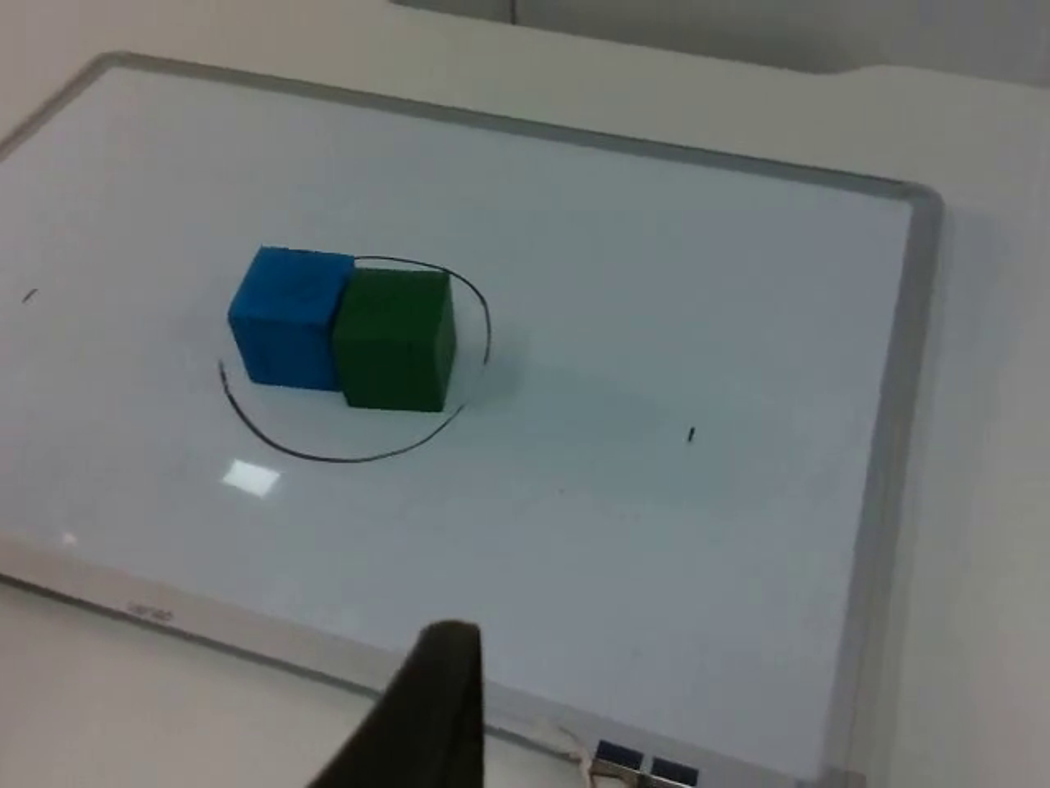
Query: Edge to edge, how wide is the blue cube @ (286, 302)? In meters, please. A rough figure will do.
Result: From the image, the width of the blue cube @ (286, 302) is estimated at 0.05 m.
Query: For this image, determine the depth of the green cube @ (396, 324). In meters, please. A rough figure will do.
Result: In camera coordinates, the green cube @ (396, 324) has a depth of 0.46 m.
